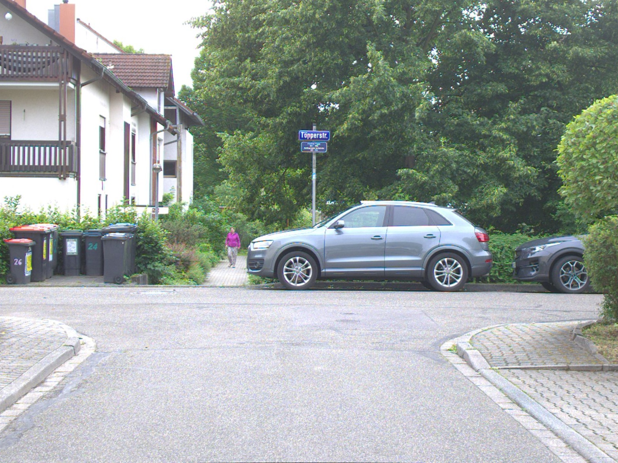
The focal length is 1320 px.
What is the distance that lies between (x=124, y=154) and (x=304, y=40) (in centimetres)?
2435

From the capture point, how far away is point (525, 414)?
9.94 m

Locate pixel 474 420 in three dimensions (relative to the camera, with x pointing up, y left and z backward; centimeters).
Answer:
(-134, -118, -948)

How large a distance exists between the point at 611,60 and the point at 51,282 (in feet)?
40.6

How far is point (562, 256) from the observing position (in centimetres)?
2260

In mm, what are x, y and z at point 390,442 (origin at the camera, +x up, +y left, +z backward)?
(-1348, -524, -8515)

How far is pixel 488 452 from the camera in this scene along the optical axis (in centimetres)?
829

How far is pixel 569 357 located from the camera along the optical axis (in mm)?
12951

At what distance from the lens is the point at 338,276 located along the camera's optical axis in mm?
22821

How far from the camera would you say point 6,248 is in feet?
83.2

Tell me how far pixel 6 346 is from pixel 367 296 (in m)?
9.23

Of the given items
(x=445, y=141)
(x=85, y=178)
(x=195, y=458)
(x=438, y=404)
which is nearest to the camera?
(x=195, y=458)

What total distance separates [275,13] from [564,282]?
921 cm

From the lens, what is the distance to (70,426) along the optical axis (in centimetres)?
912

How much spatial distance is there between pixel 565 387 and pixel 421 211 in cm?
1202

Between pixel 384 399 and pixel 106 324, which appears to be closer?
pixel 384 399

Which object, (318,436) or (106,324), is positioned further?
(106,324)

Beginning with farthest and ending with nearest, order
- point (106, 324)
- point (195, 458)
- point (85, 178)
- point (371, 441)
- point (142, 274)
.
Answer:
point (85, 178) > point (142, 274) > point (106, 324) > point (371, 441) > point (195, 458)

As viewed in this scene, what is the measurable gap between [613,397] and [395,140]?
15.8m

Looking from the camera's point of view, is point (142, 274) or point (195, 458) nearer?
point (195, 458)

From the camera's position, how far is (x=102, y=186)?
4393 centimetres

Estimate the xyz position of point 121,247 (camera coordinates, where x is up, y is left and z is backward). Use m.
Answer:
(-0.31, 3.57, -25.15)

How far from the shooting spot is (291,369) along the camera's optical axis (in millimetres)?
12006
